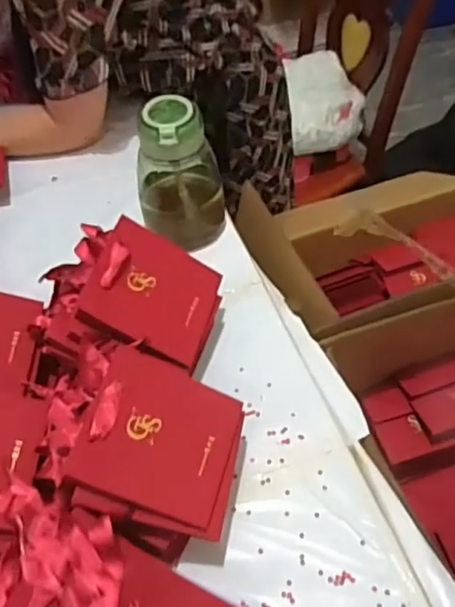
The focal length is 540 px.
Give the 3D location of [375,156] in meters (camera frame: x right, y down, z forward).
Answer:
(0.393, -0.353, 1.537)

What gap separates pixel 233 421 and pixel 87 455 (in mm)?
150

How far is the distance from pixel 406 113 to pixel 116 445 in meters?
1.966

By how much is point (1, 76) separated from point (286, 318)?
0.719 m

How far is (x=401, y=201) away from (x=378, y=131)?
329 mm

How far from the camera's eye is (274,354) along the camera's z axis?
680 millimetres

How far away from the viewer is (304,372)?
65.7 cm

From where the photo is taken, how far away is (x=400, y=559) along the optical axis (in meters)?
0.490

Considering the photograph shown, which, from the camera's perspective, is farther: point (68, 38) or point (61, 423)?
point (68, 38)

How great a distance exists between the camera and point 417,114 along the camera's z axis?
2.130 metres

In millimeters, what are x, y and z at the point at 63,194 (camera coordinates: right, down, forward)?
(-259, -154, 922)

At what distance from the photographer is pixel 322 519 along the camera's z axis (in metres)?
0.524

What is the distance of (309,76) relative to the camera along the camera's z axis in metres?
1.537

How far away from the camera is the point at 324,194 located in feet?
4.706

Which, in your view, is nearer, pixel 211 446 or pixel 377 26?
pixel 211 446

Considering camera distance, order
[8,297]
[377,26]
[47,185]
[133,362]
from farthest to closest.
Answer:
[377,26], [47,185], [8,297], [133,362]

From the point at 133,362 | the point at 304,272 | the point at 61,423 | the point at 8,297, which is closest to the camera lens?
the point at 61,423

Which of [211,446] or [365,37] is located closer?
[211,446]

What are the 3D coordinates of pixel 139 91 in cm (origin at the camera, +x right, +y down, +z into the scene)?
(-15.0, -33.9, 103.7)

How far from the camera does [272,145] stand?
1164mm

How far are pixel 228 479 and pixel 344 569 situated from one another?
0.474 ft

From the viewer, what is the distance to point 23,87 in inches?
42.59

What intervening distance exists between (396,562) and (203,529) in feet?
0.641
